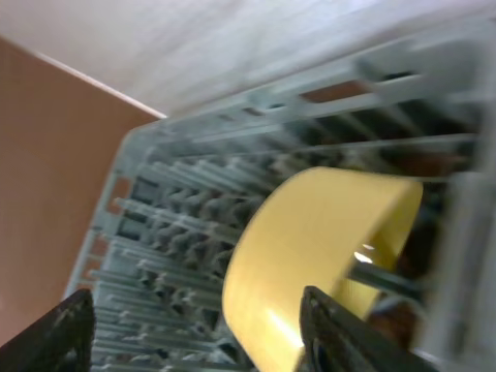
For alignment with the dishwasher rack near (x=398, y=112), would you move the gripper left or right? right
how far is the dishwasher rack in front of gripper along the direction its pointing
[cm] approximately 13.7 cm
From the end effector's own viewpoint, up or down to point at the dishwasher rack? up
